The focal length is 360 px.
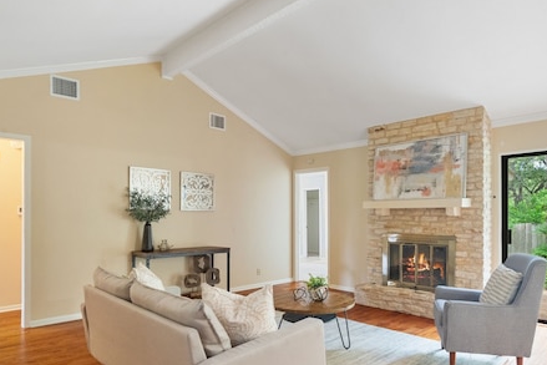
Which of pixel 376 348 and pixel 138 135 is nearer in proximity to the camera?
pixel 376 348

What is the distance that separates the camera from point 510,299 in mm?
2721

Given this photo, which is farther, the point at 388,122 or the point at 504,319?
the point at 388,122

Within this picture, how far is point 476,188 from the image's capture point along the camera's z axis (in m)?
4.39

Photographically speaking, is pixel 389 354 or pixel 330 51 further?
pixel 330 51

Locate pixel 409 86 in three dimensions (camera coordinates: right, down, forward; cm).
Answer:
(169, -117, 447)

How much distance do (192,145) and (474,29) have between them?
4.04m

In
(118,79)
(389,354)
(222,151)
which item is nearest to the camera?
(389,354)

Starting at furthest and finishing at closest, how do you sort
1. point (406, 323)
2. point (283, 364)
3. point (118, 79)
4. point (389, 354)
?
point (118, 79)
point (406, 323)
point (389, 354)
point (283, 364)

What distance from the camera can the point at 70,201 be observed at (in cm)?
471

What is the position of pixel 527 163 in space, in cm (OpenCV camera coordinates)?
(320, -23, 433)

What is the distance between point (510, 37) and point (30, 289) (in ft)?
18.7

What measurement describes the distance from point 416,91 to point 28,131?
461 cm

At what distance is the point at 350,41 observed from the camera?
13.3 feet

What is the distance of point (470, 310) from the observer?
8.92 ft

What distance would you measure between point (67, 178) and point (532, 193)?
5739 mm

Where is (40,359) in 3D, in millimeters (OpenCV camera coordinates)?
(-2081, 1606, 3358)

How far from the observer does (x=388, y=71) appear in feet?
14.2

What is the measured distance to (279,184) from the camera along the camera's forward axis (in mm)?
6887

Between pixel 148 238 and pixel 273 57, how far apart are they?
9.45 ft

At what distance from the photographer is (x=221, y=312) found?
2.10 m

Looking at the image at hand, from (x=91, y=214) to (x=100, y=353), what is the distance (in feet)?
8.11

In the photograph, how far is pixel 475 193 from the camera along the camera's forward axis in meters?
4.40
